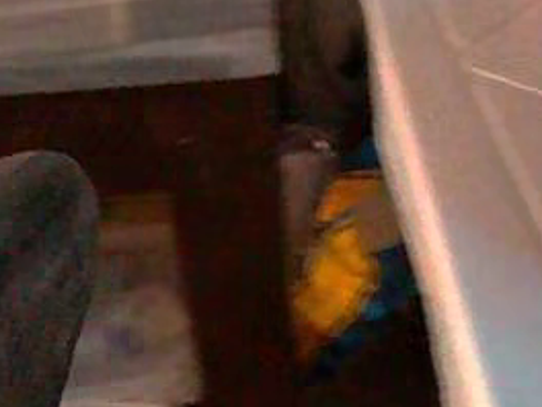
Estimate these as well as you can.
**i need the depth for the surface at [434, 307]**
22.9 centimetres

**i need the depth for the surface at [485, 161]**
27.1 centimetres

**i need the depth for the surface at [235, 401]**
53.8 centimetres

**i need the depth for the surface at [1, 177]**
9.1 centimetres

**i need the depth for the surface at [124, 142]**
41.8 centimetres

**i need the depth for the surface at [452, 48]**
35.3 centimetres

**Guess how far the surface at [228, 325] is from the lens.**
50.0 centimetres

